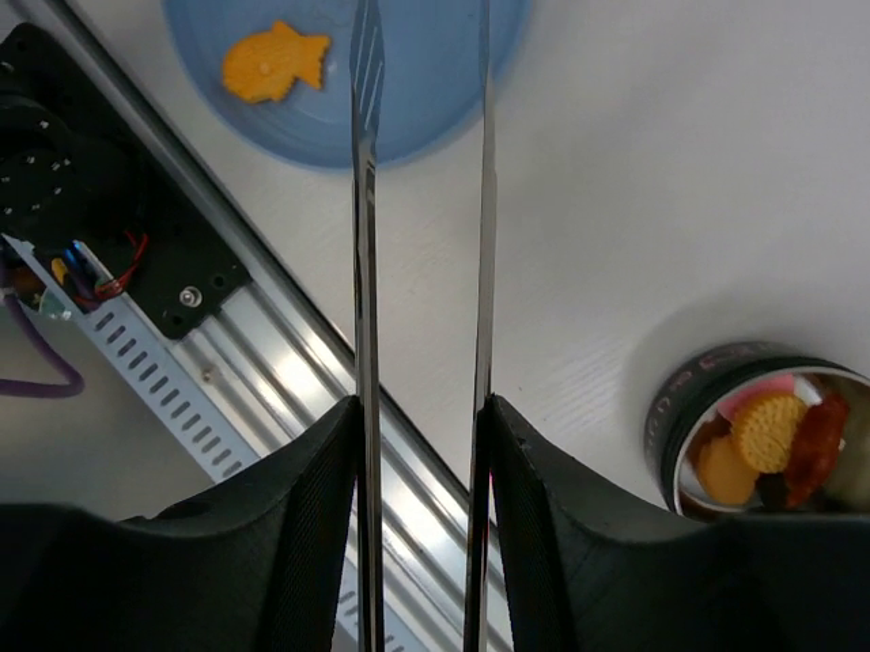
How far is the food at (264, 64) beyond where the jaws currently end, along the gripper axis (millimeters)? 219 mm from the fingertips.
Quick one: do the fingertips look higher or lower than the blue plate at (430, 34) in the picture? In the picture, the fingertips appear lower than the blue plate at (430, 34).
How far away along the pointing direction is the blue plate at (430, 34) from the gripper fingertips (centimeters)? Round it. The blue plate at (430, 34): 23 cm.
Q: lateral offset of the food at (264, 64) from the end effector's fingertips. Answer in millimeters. Approximately 89 mm to the left.
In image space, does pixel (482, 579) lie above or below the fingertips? In the picture, pixel (482, 579) is below the fingertips.
